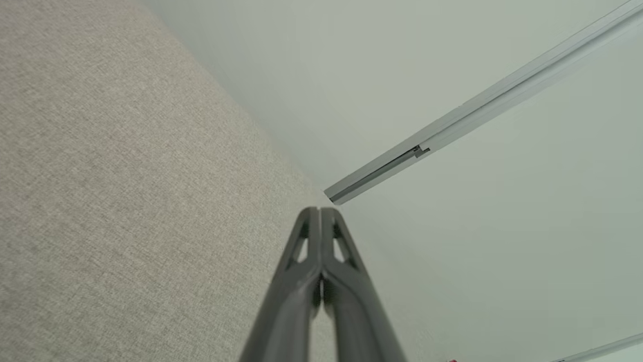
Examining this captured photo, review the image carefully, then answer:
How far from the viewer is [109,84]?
25.5 cm

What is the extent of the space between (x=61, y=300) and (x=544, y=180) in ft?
2.96

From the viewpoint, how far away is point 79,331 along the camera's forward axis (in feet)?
0.51

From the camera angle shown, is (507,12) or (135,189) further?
(507,12)

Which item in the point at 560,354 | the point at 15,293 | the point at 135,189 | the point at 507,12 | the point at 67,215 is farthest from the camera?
the point at 560,354

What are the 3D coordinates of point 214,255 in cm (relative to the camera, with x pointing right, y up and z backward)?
(-7.7, -5.4, -24.4)

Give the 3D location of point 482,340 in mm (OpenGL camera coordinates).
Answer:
(546, -539, -1109)

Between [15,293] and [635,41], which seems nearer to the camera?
[15,293]

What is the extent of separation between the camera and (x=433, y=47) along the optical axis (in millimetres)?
641

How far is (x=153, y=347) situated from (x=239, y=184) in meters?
0.16

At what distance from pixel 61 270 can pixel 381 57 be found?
0.62m

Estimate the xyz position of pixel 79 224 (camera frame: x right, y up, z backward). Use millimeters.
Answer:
(-131, -24, -182)

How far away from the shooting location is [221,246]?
254 mm

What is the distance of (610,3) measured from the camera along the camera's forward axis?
0.58m

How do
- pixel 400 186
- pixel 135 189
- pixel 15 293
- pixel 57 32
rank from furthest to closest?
pixel 400 186 > pixel 57 32 > pixel 135 189 > pixel 15 293

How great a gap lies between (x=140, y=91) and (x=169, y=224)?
0.12m

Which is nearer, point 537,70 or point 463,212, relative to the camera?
point 537,70

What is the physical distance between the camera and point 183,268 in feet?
0.71

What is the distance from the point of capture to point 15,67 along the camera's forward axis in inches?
7.94

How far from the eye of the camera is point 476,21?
0.61 meters

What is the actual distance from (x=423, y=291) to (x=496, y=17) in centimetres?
74.2

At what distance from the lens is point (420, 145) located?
758 millimetres

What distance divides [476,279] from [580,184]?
0.37 meters
